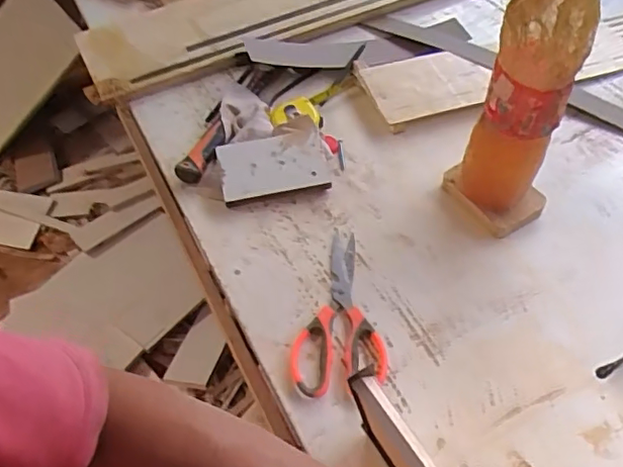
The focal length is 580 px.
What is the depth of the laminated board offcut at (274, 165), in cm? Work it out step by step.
Opposite edges: (221, 178), (327, 157)
Actual size across the view: about 13.7 cm
Apparent size = sqrt((327 - 221)^2 + (178 - 157)^2) = 108 px
Depth = focal length * actual size / apparent size = 580 * 13.7 / 108 = 73.6 cm
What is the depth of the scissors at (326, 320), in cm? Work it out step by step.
Opposite edges: (336, 230), (373, 375)
Actual size across the view: about 16.4 cm
Apparent size = sqrt((373 - 336)^2 + (375 - 230)^2) = 150 px
Depth = focal length * actual size / apparent size = 580 * 16.4 / 150 = 63.4 cm
